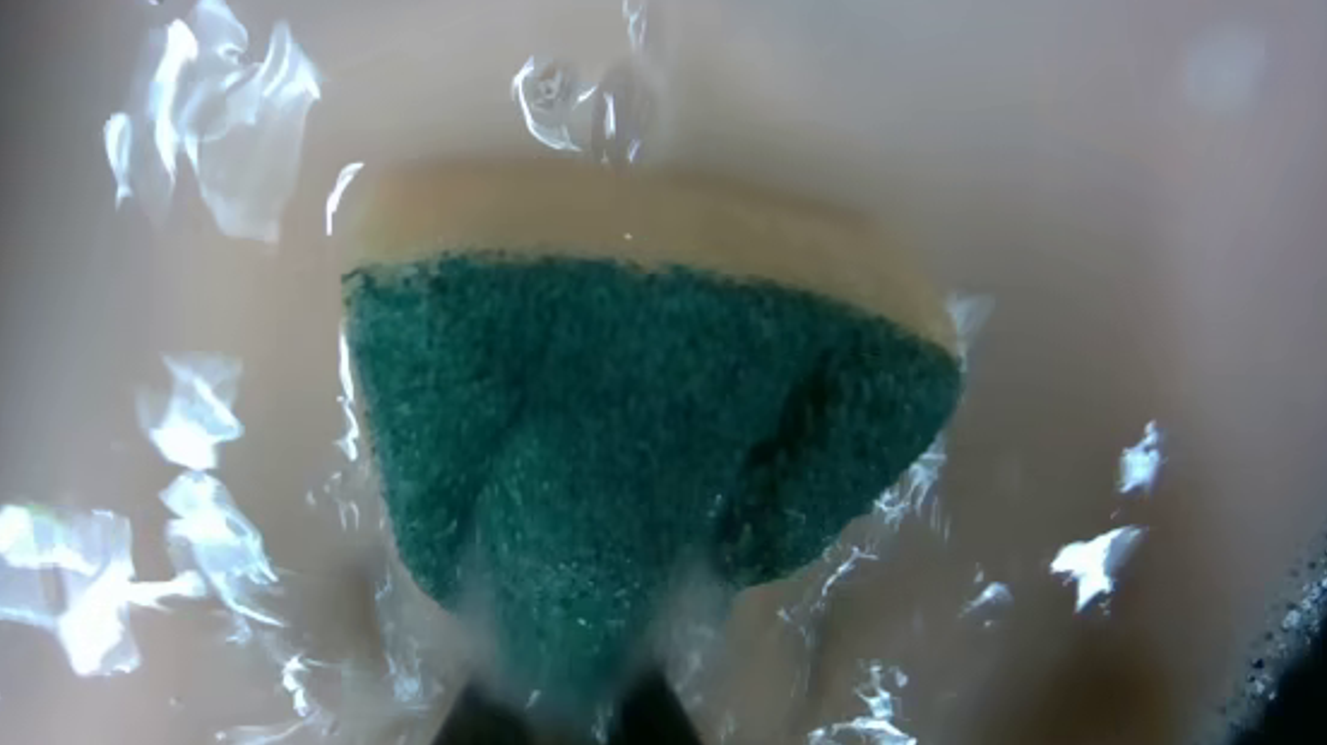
Question: Tell me how wide the green sponge is.
Answer: approx. 59 mm

Question: Estimate depth: the green sponge.
Answer: approx. 86 mm

